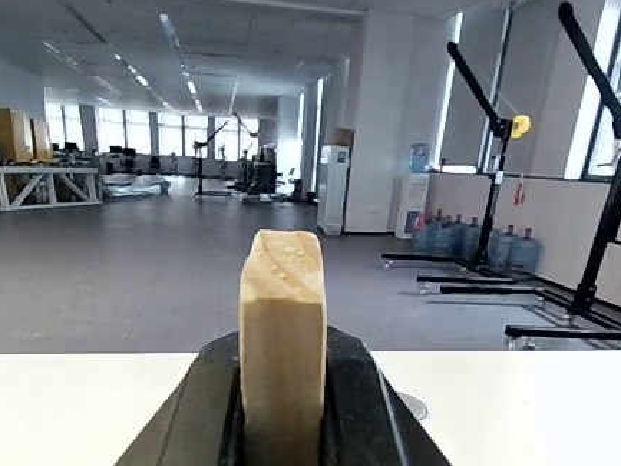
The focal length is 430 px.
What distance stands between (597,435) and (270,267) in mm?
468

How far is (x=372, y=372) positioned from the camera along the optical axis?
7.1 centimetres

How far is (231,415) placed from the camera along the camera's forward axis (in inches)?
2.48

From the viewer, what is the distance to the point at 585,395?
472mm

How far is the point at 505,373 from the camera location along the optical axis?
1.678ft

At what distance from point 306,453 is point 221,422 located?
1.5 cm

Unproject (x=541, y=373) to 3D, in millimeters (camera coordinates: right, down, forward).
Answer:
(280, 170, 519)

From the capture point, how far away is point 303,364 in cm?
6.2

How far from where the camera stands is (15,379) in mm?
416

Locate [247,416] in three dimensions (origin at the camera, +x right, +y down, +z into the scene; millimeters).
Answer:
(-10, 28, 63)

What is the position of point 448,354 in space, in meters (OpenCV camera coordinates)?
(0.179, 0.158, 0.553)

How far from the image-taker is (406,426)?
0.200ft

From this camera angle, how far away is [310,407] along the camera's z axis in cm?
6.3

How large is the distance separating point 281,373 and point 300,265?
0.058 ft

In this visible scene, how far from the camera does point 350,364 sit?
73 mm
